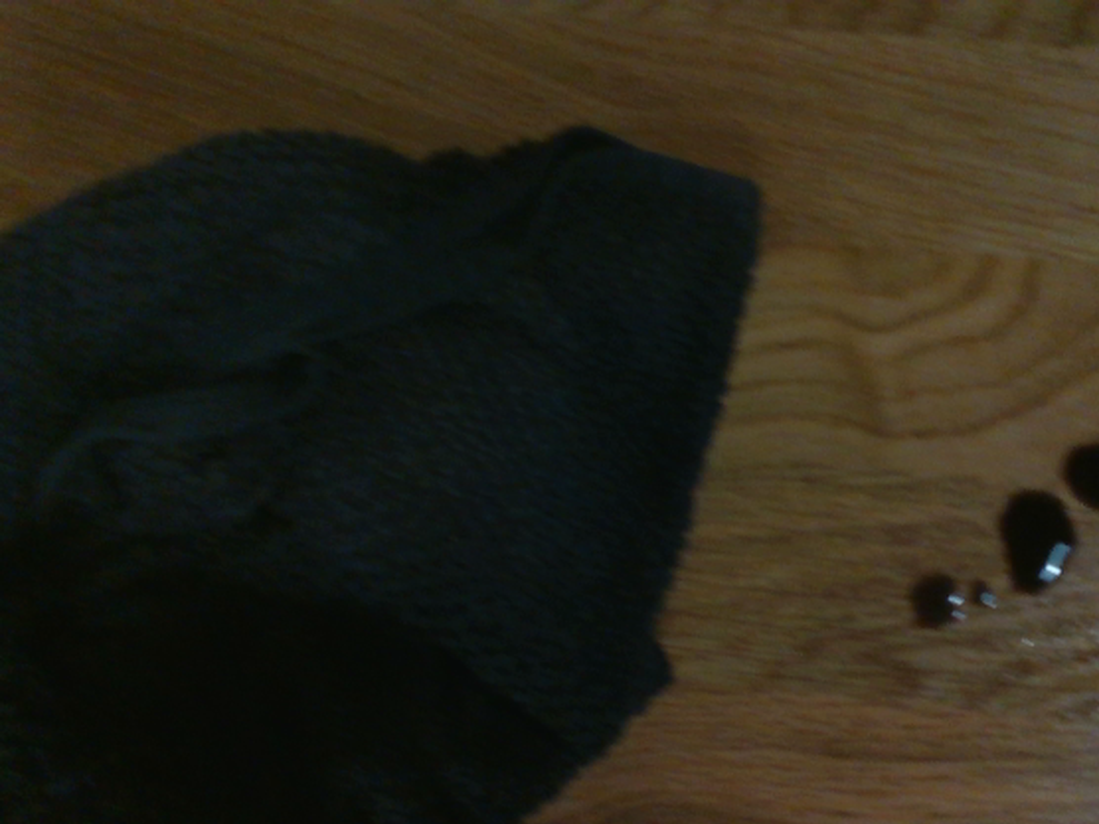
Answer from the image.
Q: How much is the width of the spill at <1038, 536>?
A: Roughly 1.5 centimeters.
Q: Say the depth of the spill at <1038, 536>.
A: 25.8 centimeters from the camera.
